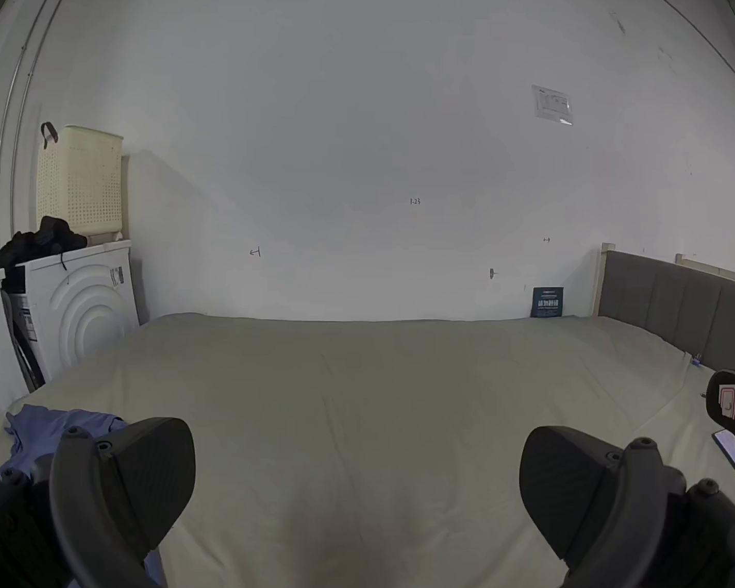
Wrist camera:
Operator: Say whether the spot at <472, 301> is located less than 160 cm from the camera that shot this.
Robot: yes
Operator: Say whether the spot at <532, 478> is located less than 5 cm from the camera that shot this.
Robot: no
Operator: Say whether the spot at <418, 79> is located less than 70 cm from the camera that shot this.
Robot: no
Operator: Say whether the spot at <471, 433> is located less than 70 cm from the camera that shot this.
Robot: yes
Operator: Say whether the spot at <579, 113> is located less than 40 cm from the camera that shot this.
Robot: no
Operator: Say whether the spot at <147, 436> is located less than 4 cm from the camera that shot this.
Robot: no
